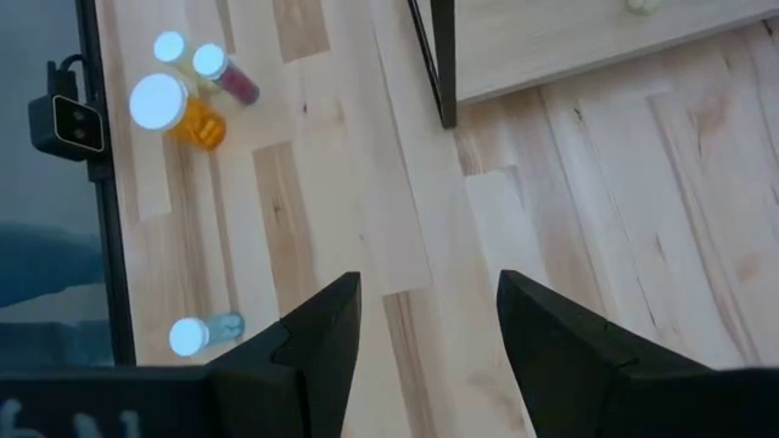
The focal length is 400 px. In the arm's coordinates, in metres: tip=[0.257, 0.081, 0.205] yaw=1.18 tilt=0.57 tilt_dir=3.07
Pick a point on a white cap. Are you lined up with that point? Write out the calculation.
White cap: at (158, 97)
Where the gripper would land: (462, 289)
Offset right in the picture ≈ -0.224 m
Offset up in the picture ≈ 0.144 m
Picture right, in the arm's axes = (cos(yaw), sin(yaw)) = (cos(1.18), sin(1.18)) = (0.381, 0.925)
Picture up, in the arm's axes = (-sin(yaw), cos(yaw)) = (-0.925, 0.381)
Move = offset right × picture right + offset up × picture up = -0.224 × (0.381, 0.925) + 0.144 × (-0.925, 0.381) = (-0.219, -0.152) m
Target = tip + move = (0.257, 0.081) + (-0.219, -0.152) = (0.038, -0.071) m
Distance to move = √((-0.219)² + (-0.152)²) = 0.267 m
Lined up (within 0.02 m)? 0.267 ≥ 0.02, so no
